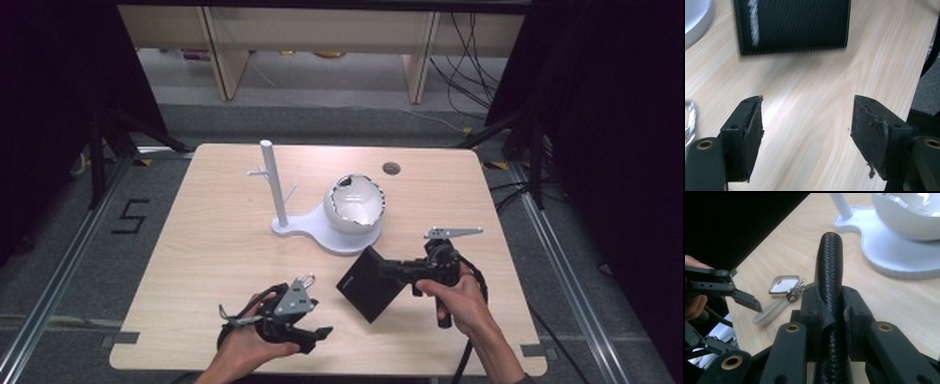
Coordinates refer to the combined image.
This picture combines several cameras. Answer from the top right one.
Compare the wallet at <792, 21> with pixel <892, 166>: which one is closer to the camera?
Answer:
pixel <892, 166>
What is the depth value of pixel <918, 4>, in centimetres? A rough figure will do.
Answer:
around 29 centimetres
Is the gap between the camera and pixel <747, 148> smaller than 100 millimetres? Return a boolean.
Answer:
true
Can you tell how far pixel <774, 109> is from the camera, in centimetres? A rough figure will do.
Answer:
around 18 centimetres
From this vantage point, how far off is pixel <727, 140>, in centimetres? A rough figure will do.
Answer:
around 7 centimetres
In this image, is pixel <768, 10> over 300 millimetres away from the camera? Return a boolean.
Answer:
false
